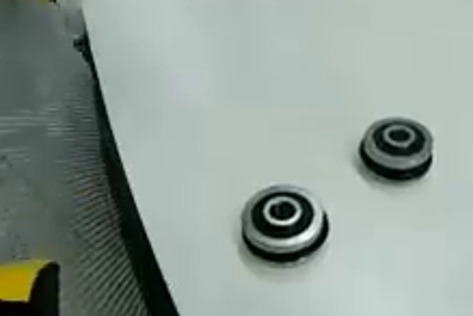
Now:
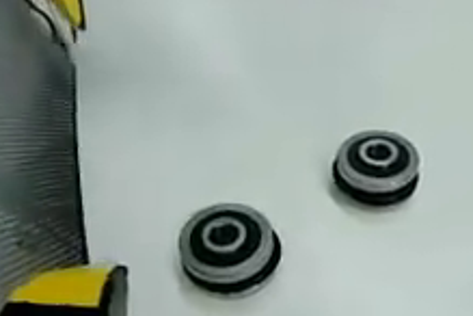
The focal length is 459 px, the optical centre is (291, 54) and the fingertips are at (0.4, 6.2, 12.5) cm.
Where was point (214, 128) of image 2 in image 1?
[246, 118]
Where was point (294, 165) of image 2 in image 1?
[323, 149]
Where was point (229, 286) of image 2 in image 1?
[286, 256]
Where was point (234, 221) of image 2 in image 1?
[290, 200]
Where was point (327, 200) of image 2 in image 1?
[354, 175]
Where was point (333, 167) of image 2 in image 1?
[360, 148]
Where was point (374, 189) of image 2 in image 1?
[396, 166]
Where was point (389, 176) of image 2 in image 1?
[409, 155]
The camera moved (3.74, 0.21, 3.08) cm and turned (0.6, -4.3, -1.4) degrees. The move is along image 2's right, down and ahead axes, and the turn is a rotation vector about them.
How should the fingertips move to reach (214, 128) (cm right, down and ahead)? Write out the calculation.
Same point in image 1: (246, 118)
Lens distortion: small
Corrected for the turn = (246, 118) rotated by (-0.6, 4.3, 1.4) degrees = (279, 122)
Disparity in x = 279 - 214 = 65 px
Pixels from centre = 279 - 291 = -12 px
Depth = (focal length * move right - pixels from centre * move ahead) / disparity = (459 * 3.74 - (-12) * 3.08) / 65 = (1716.66 - (-36.96)) / 65 = 1753.62 / 65 = 27.0 cm
Right of the camera = (x - centre x) * depth / focal length = (214 - 291) * 27.0 / 459 = -4.5 cm
Down from the camera = (y - centre y) * depth / focal length = (128 - 54) * 27.0 / 459 = 4.4 cm
From the fingertips = (right, down, depth) - fingertips = (-4.5, 4.4, 27.0) - (0.4, 6.2, 12.5) = (-4.9, -1.8, 14.5) cm
Is that point where the fingertips would close? no
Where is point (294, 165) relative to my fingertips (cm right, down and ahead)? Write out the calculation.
Same point in image 1: (323, 149)
Lens distortion: small
Corrected for the turn = (323, 149) rotated by (-0.6, 4.3, 1.4) degrees = (356, 156)
Disparity in x = 356 - 294 = 62 px
Pixels from centre = 356 - 291 = 65 px
Depth = (focal length * move right - pixels from centre * move ahead) / disparity = (459 * 3.74 - 65 * 3.08) / 62 = (1716.66 - 200.2) / 62 = 1516.46 / 62 = 24.5 cm
Right of the camera = (x - centre x) * depth / focal length = (294 - 291) * 24.5 / 459 = 0.2 cm
Down from the camera = (y - centre y) * depth / focal length = (165 - 54) * 24.5 / 459 = 5.9 cm
From the fingertips = (right, down, depth) - fingertips = (0.2, 5.9, 24.5) - (0.4, 6.2, 12.5) = (-0.2, -0.3, 12.0) cm
Is that point where the fingertips would close? no
